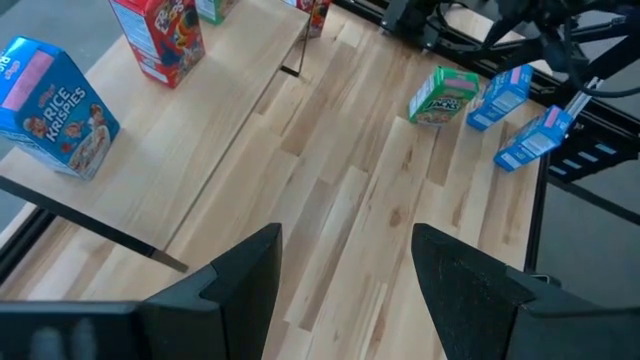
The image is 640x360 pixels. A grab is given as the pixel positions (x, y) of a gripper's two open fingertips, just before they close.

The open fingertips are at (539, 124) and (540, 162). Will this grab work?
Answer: No

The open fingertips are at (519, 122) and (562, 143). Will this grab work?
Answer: Yes

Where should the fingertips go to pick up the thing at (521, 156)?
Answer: [[517, 127], [562, 145]]

